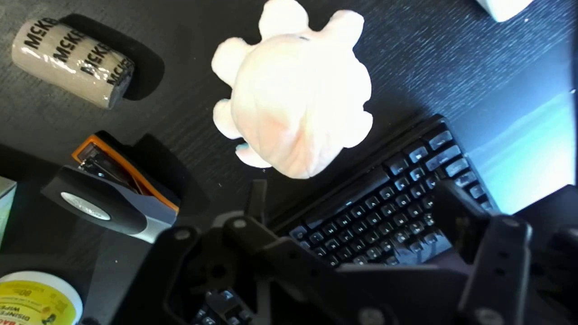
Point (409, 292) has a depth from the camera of 88 millimeters.
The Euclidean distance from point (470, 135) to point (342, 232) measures 185 millimeters.
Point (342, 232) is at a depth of 377 millimeters.
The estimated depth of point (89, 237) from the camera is 389 millimeters.
